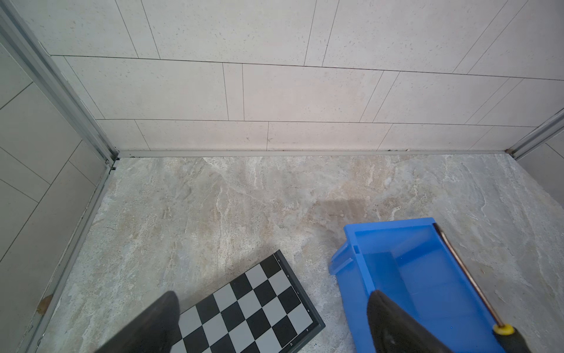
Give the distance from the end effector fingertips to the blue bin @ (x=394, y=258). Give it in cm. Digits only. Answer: 37.7
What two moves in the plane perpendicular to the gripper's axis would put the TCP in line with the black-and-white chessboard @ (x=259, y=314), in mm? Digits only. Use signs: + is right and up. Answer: (-24, -196)
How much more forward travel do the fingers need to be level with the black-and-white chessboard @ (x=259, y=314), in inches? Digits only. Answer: 4.2
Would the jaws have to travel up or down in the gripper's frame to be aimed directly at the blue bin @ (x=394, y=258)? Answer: down
